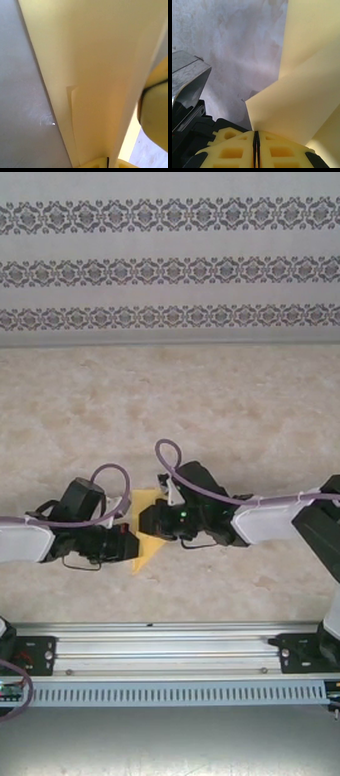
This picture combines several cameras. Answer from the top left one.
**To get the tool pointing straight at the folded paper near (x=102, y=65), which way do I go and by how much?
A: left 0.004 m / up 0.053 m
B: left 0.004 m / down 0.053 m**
A: left 0.004 m / up 0.053 m

